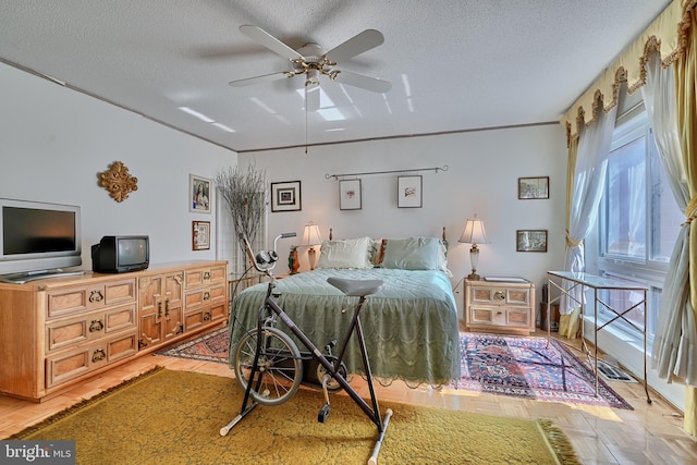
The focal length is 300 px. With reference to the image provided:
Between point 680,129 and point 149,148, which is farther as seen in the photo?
point 149,148

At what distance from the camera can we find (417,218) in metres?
4.26

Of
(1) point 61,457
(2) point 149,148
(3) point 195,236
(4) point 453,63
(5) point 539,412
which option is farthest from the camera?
(3) point 195,236

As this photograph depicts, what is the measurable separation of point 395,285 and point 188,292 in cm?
237

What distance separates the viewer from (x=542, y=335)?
3.42 m

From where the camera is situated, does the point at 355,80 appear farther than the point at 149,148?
No

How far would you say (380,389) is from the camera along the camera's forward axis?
2320 mm

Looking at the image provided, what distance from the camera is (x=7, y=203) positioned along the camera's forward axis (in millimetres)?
2262

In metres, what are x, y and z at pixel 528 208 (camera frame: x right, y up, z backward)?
(2.30, 0.31, -3.89)

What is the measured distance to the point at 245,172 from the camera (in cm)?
507

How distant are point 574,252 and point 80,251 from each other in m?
4.97

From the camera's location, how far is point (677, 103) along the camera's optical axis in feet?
5.76

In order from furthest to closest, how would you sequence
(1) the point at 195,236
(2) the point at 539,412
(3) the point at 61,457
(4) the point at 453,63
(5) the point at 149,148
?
1. (1) the point at 195,236
2. (5) the point at 149,148
3. (4) the point at 453,63
4. (2) the point at 539,412
5. (3) the point at 61,457

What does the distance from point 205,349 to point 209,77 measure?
2.60m

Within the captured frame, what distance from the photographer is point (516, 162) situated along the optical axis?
12.8ft

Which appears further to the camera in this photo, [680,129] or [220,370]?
[220,370]

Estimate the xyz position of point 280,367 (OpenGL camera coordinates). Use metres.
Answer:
(-0.45, -0.89, -2.00)

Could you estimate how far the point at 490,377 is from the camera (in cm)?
246

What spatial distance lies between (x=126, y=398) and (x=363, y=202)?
3366 mm

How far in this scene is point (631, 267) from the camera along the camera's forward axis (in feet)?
8.81

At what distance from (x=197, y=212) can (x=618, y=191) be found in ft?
16.3

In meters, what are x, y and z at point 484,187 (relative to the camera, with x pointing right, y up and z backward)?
(1.80, 0.59, -4.03)

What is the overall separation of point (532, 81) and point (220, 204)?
14.1 feet
